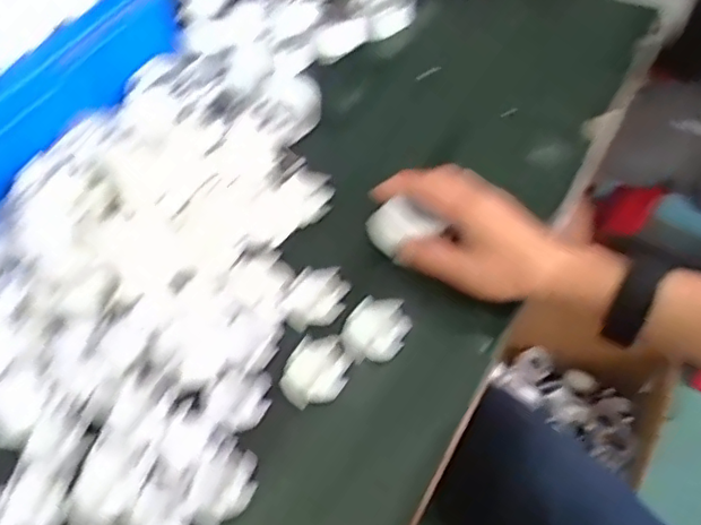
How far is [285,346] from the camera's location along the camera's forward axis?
47.1 cm

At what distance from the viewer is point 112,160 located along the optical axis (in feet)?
1.627

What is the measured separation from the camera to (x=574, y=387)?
3.609 ft

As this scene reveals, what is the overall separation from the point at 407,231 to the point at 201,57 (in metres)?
0.296

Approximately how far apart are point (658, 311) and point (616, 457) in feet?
2.033

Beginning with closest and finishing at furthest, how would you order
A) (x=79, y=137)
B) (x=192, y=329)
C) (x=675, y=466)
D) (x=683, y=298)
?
(x=683, y=298)
(x=192, y=329)
(x=79, y=137)
(x=675, y=466)

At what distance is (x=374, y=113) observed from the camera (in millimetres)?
828

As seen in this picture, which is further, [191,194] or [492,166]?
[492,166]

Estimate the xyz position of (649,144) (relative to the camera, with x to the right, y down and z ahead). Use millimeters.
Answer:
(390, -154, 860)

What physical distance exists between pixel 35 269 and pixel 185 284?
10.2cm

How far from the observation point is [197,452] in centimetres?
42.0

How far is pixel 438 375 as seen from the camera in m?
0.533

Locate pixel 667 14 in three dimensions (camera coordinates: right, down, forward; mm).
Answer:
(334, -261, 694)

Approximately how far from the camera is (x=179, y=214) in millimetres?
488

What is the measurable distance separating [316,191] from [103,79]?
210mm

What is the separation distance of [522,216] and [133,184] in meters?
0.283

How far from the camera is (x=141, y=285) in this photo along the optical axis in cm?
46.9

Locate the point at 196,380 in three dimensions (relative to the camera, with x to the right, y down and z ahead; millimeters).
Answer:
(-105, 80, 447)

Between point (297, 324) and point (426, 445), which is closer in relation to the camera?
point (297, 324)

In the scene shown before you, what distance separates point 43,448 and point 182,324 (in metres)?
0.117

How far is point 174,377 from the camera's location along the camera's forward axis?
1.454 feet

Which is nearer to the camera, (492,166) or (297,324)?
(297,324)

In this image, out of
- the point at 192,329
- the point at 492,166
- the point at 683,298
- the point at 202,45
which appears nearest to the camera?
the point at 683,298
